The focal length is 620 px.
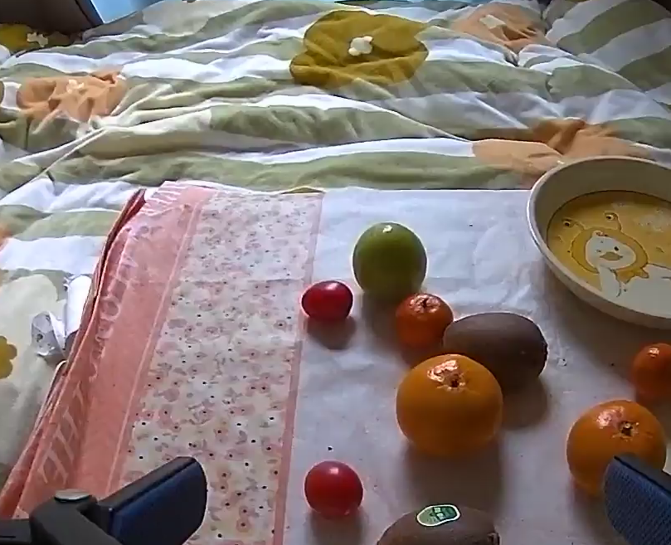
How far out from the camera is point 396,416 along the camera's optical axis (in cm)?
34.3

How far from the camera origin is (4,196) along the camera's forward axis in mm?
960

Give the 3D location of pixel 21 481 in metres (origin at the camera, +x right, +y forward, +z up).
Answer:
(-0.182, 0.306, -0.113)

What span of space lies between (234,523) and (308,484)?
0.171 ft

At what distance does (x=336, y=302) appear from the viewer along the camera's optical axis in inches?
16.85

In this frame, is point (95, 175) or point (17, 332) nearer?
point (17, 332)

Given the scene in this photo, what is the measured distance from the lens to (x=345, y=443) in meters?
0.364

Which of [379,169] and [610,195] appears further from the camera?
[379,169]

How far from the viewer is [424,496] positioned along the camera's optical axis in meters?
0.332

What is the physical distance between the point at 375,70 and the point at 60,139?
581 millimetres

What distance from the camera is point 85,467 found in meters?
0.362

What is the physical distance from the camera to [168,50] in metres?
1.281

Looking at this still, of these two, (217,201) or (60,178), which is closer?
(217,201)

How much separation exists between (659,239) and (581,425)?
0.227 metres

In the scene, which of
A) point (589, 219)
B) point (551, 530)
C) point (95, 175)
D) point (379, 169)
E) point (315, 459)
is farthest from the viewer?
point (95, 175)

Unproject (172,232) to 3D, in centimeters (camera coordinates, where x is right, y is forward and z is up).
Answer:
(-14.2, 52.8, 3.6)

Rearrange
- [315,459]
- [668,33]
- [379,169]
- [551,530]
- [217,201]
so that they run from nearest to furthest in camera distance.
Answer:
[551,530], [315,459], [217,201], [379,169], [668,33]

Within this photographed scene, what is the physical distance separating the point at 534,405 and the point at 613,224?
199mm

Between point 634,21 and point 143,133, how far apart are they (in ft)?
3.195

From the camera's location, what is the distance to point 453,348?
378 millimetres

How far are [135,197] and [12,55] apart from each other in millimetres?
1035

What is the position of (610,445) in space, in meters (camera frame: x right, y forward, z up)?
(0.146, 0.298, -0.092)

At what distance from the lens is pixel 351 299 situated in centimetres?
43.3
